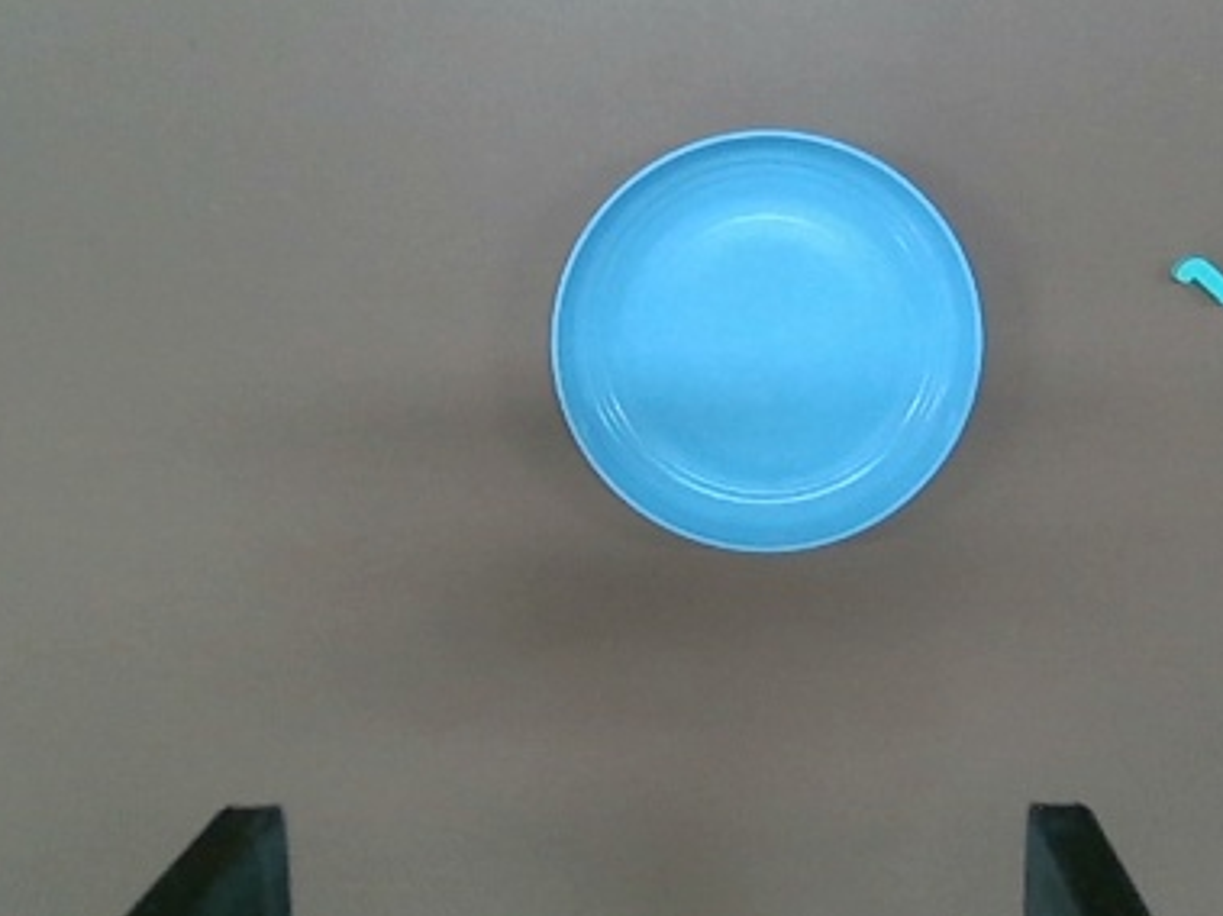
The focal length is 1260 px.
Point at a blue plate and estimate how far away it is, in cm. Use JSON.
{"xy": [769, 304], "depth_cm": 58.9}
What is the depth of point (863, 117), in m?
0.579
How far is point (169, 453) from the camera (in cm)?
60.5
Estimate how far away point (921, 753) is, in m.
0.642
